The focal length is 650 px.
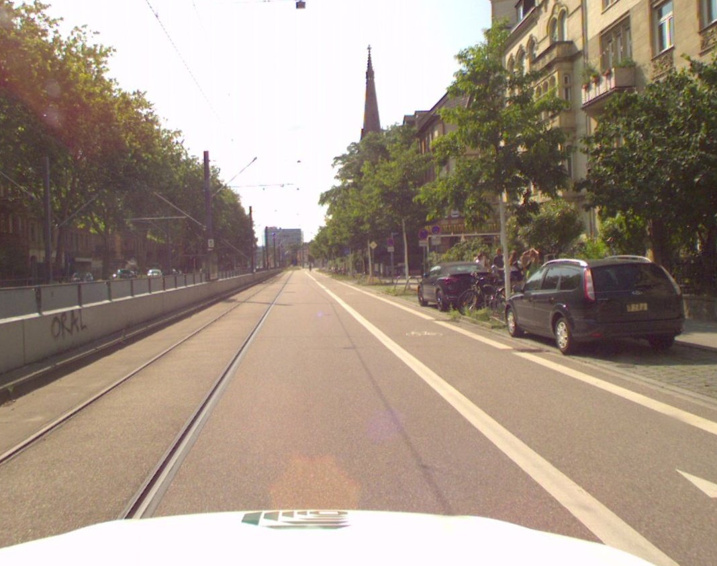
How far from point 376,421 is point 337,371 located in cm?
302

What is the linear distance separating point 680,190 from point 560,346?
230 inches

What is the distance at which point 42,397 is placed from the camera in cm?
763

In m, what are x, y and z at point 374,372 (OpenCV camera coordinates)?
(0.18, 1.26, 9.50)

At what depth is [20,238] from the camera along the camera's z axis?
71382 millimetres

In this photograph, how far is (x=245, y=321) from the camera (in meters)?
18.2

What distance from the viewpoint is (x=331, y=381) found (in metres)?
8.62

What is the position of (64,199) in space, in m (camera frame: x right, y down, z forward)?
(-25.14, -7.00, 52.50)

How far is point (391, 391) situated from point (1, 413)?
4447mm

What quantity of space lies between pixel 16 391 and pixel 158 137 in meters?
67.2

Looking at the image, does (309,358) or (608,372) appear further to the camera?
(309,358)

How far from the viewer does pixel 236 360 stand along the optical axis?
1063 centimetres

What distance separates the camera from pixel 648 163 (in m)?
15.9

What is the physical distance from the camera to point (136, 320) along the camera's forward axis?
52.2ft

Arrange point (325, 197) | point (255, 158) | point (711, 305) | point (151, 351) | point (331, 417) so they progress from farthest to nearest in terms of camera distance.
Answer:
point (325, 197) → point (255, 158) → point (711, 305) → point (151, 351) → point (331, 417)

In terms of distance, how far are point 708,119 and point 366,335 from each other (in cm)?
830

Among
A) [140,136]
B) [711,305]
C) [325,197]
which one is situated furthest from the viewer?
[325,197]

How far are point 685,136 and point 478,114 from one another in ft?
16.2

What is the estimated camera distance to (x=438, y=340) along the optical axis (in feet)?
44.4

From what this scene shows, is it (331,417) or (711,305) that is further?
(711,305)

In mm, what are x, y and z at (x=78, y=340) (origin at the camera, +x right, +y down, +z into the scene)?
(-5226, 1051, 11594)

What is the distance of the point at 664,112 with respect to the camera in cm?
1549

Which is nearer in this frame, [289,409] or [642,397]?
[289,409]
